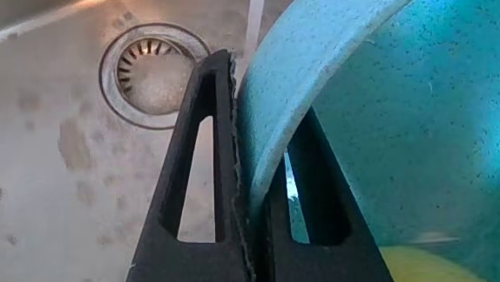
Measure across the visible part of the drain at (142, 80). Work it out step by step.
Real span ~ 11.1 cm
Edges: (124, 119), (170, 24)
Apparent span = sqrt((170 - 124)**2 + (119 - 24)**2) = 106 px
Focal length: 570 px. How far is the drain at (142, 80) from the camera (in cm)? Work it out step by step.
Distance = focal length * real span / apparent span = 570 * 11.1 / 106 = 59.7 cm
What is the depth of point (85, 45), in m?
0.575
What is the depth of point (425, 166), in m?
0.156
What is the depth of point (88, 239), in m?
0.500
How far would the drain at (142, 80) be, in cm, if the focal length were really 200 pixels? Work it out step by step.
Distance = focal length * real span / apparent span = 200 * 11.1 / 106 = 20.9 cm
